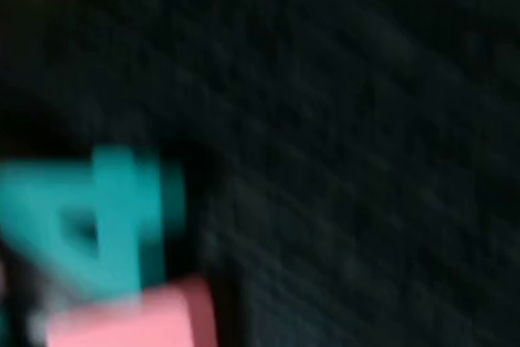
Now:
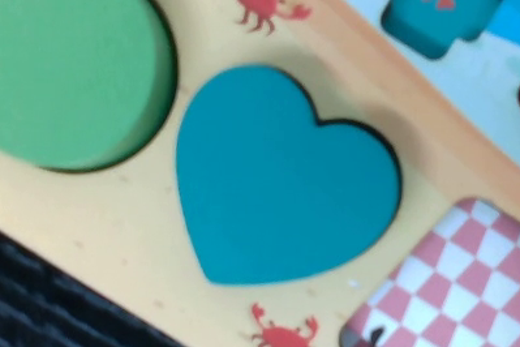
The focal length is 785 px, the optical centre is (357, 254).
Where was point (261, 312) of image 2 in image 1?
out of view
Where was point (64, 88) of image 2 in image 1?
out of view
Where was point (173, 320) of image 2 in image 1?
out of view
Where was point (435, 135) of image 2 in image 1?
out of view
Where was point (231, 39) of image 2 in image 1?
out of view
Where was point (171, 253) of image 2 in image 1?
out of view
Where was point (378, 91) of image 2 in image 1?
out of view
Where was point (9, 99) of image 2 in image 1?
out of view
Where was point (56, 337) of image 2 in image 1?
out of view
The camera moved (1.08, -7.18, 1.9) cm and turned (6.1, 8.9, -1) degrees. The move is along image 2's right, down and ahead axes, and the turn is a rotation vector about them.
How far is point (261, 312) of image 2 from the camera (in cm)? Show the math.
Same point in image 1: out of view, so can't triangulate
Estimated depth ≈ 12.5 cm
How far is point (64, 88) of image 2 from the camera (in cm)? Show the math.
Same point in image 1: out of view, so can't triangulate
Estimated depth ≈ 11.8 cm
